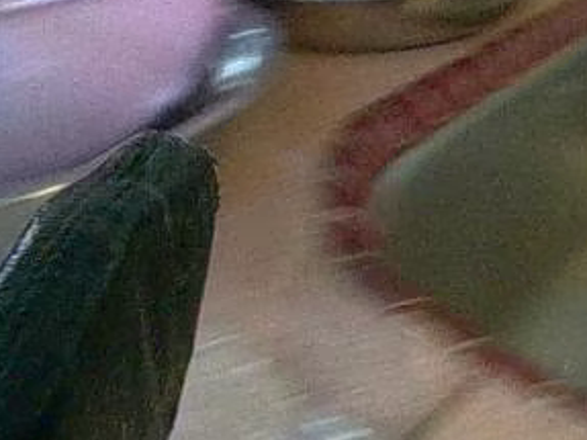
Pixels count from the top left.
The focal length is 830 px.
how far is the spot at (27,138) from the spot at (571,17) in real life
Measure in inches. -> Somewhere around 9.4in.
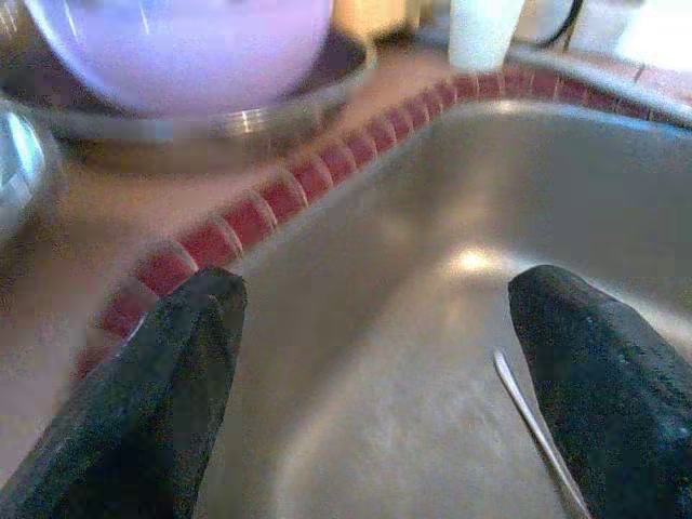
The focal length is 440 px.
how far is the spot at (366,347) from the spot at (397,38) in real life
Measure in inches. -> Somewhere around 8.9in.
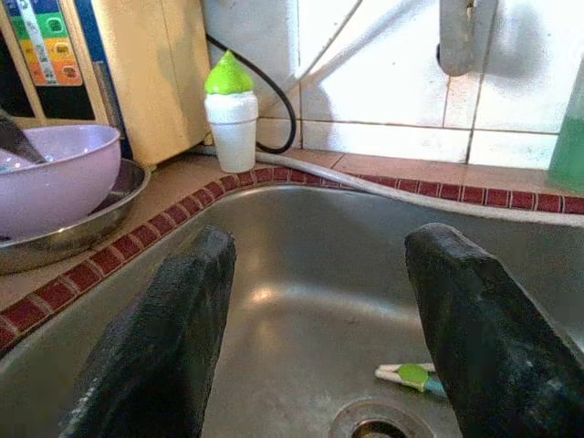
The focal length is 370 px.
how far is the spot at (142,184) from the spot at (389,181) in real life
Measure in inches. -> Somewhere around 8.9in.
